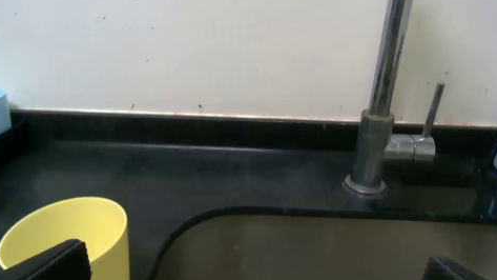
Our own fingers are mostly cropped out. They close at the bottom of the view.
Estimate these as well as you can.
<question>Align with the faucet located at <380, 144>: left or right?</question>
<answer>right</answer>
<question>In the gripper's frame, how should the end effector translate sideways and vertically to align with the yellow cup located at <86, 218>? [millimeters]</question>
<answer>left: 134mm, down: 99mm</answer>
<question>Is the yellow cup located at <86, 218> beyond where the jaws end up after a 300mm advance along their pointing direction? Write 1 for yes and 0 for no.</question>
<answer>0</answer>
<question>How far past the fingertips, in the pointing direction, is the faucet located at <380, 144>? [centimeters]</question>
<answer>about 28.1cm</answer>
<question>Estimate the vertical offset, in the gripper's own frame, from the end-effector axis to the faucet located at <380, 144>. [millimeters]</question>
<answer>down: 109mm</answer>
